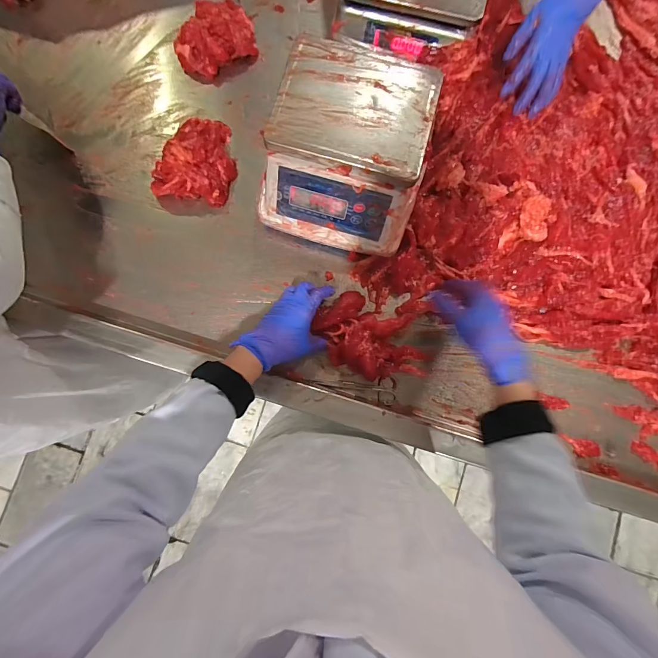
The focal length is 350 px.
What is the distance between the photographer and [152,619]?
6.66 inches

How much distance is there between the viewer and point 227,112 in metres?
0.62

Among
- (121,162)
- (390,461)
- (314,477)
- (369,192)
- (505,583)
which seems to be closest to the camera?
(505,583)

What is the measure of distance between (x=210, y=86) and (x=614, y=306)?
77.0 centimetres

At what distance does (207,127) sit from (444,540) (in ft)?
2.13

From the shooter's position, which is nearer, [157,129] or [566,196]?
[566,196]

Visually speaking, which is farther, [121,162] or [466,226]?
[121,162]

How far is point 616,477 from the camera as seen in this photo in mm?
540

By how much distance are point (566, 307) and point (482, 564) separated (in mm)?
460

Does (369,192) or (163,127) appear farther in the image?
(163,127)

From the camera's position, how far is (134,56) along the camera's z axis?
630 mm

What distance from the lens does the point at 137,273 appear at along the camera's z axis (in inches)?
23.26

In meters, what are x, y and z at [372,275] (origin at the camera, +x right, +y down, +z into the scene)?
(0.072, -0.090, 0.586)

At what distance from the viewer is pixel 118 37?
0.63 metres

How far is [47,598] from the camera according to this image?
20.4cm

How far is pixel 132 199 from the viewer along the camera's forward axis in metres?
0.60

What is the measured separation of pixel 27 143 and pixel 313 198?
1.661 feet

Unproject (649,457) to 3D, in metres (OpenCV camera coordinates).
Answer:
(0.501, 0.201, 0.548)

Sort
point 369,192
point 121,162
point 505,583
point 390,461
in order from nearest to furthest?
point 505,583 → point 390,461 → point 369,192 → point 121,162

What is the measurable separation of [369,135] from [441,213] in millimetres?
177

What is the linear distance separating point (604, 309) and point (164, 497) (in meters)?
0.65

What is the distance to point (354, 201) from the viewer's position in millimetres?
499

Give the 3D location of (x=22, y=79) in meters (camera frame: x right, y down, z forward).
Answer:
(-0.550, -0.448, 0.628)
